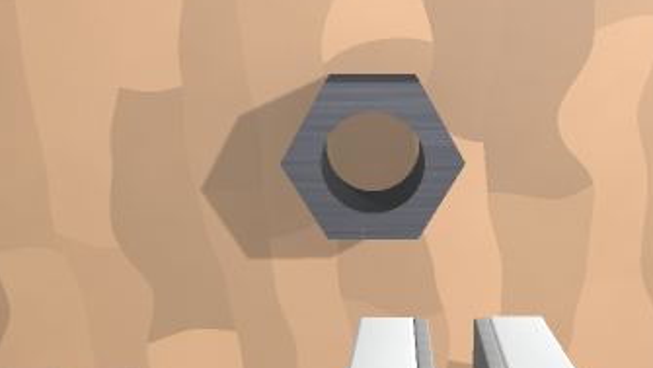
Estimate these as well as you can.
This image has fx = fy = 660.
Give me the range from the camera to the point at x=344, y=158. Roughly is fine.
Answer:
180 millimetres
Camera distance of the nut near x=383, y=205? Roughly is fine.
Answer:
167 millimetres
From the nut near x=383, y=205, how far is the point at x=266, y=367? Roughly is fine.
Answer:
66 millimetres
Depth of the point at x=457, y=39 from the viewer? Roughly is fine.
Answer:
169 millimetres
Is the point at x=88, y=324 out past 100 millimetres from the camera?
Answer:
yes
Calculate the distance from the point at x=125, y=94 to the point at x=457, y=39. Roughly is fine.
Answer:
87 millimetres
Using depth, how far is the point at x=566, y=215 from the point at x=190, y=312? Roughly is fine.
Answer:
110 millimetres
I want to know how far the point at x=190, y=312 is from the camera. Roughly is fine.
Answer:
194 millimetres
